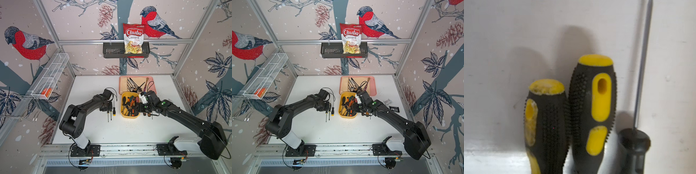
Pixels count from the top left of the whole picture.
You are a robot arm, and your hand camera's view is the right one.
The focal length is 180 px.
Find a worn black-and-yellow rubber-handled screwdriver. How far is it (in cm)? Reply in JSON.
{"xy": [545, 140], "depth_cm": 8.9}
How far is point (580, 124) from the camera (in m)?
0.093
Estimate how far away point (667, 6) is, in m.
0.105
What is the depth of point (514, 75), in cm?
10.3
